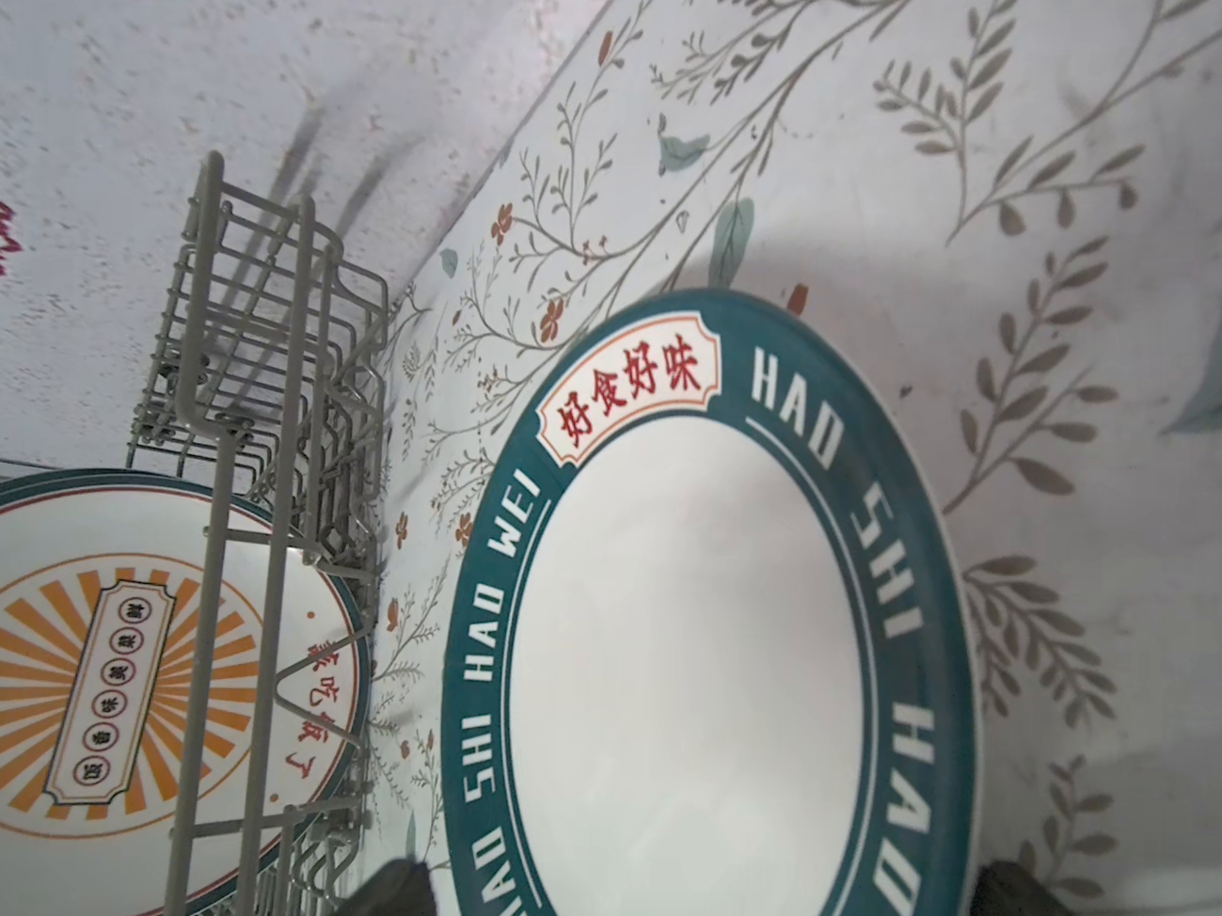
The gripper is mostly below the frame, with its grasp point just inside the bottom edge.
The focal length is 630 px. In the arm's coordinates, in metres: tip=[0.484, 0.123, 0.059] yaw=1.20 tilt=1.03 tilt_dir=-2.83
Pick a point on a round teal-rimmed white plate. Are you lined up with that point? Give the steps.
Round teal-rimmed white plate: pixel (713, 720)
Spot straight below the gripper: (831, 863)
Error right in the picture: about -0.032 m
Error up in the picture: about 0.024 m
Picture right, in the arm's axes = (cos(yaw), sin(yaw)) = (cos(1.20), sin(1.20)) = (0.362, 0.932)
Picture up, in the arm's axes = (-sin(yaw), cos(yaw)) = (-0.932, 0.362)
Move = error right * picture right + error up * picture up = -0.032 * (0.362, 0.932) + 0.024 * (-0.932, 0.362) = (-0.034, -0.021) m
New position = tip + move = (0.484, 0.123) + (-0.034, -0.021) = (0.450, 0.102) m
Distance to move = sqrt((-0.034)^2 + (-0.021)^2) = 0.040 m
Lined up (within 0.02 m)? 0.040 >= 0.02, so no
